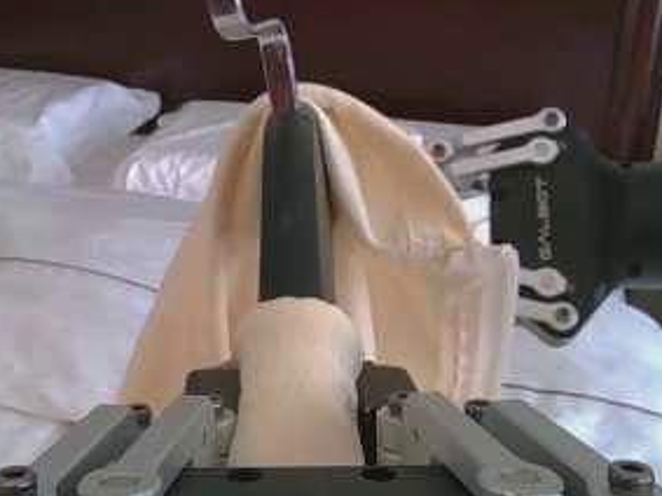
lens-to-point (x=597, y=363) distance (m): 0.93
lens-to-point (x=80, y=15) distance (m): 1.87
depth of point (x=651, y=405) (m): 0.87
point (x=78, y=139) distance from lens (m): 1.66
